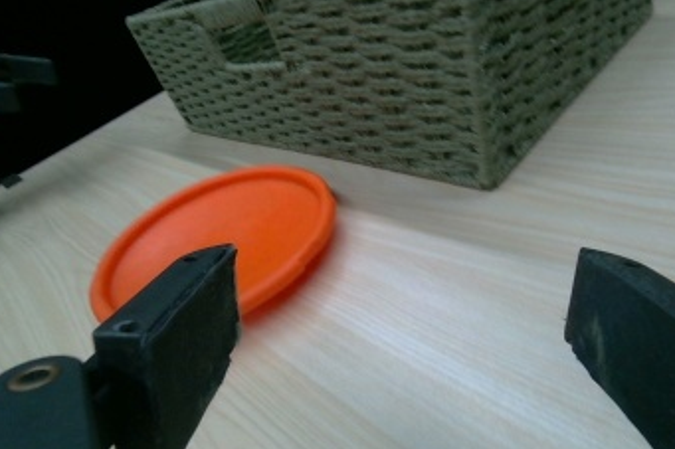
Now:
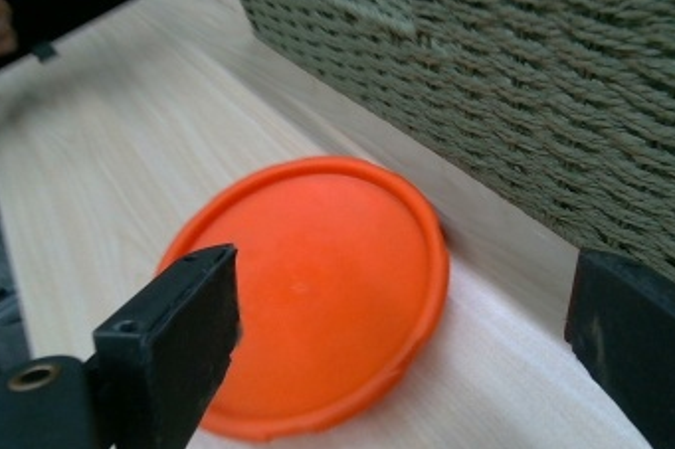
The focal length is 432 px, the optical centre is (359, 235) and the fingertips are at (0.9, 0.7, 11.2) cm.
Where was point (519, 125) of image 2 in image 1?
[359, 98]
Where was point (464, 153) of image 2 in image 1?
[340, 142]
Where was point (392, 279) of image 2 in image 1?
[296, 230]
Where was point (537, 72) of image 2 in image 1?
[353, 53]
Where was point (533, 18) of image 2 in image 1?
[338, 20]
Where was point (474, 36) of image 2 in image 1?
[314, 48]
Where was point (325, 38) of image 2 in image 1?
[235, 101]
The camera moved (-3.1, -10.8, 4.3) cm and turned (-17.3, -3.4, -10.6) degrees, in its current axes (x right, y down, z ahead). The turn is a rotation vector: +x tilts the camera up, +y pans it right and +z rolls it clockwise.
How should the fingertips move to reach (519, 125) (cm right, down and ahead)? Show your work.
In image 1: (359, 98)
Lens distortion: small
Corrected for the turn = (359, 98) rotated by (17.3, 3.4, 10.6) degrees = (430, -61)
Shift in y = -61 - 125 = -186 px
Pixels from centre = -61 - 235 = -296 px
Depth = (focal length · move down - pixels from centre · move ahead) / shift = (432 · (-10.8) - (-296) · 4.3) / (-186) = (-4665.6 - (-1272.8)) / (-186) = -3392.8 / (-186) = 18.2 cm
Right of the camera = (x - centre x) · depth / focal length = (519 - 359) · 18.2 / 432 = 6.7 cm
Down from the camera = (y - centre y) · depth / focal length = (125 - 235) · 18.2 / 432 = -4.6 cm
Offset = (right, down, depth) - fingertips = (6.7, -4.6, 18.2) - (0.9, 0.7, 11.2) = (5.8, -5.3, 7.0) cm
Between the fingers? no
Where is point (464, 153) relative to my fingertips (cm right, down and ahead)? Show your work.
In image 1: (340, 142)
Lens distortion: small
Corrected for the turn = (340, 142) rotated by (17.3, 3.4, 10.6) degrees = (398, -8)
Shift in y = -8 - 153 = -161 px
Pixels from centre = -8 - 235 = -243 px
Depth = (focal length · move down - pixels from centre · move ahead) / shift = (432 · (-10.8) - (-243) · 4.3) / (-161) = (-4665.6 - (-1044.9)) / (-161) = -3620.7 / (-161) = 22.5 cm
Right of the camera = (x - centre x) · depth / focal length = (464 - 359) · 22.5 / 432 = 5.5 cm
Down from the camera = (y - centre y) · depth / focal length = (153 - 235) · 22.5 / 432 = -4.3 cm
Offset = (right, down, depth) - fingertips = (5.5, -4.3, 22.5) - (0.9, 0.7, 11.2) = (4.6, -5.0, 11.3) cm
Between the fingers? no
